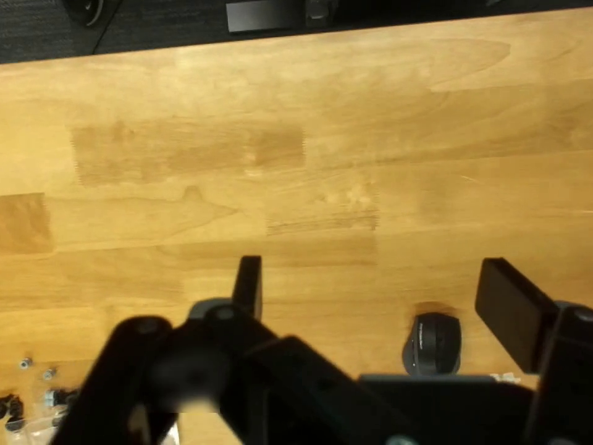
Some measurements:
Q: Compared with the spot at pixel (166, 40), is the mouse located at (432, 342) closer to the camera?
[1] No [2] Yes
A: [2] Yes
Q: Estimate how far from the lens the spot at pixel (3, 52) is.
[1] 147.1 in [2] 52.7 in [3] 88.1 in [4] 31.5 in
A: [2] 52.7 in
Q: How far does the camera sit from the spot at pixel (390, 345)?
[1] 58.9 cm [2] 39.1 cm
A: [1] 58.9 cm
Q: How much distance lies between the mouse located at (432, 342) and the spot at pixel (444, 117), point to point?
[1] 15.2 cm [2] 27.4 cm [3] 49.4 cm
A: [2] 27.4 cm
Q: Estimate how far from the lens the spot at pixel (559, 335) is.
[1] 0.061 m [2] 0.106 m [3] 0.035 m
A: [2] 0.106 m
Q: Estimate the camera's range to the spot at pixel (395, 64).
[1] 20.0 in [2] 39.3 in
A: [1] 20.0 in
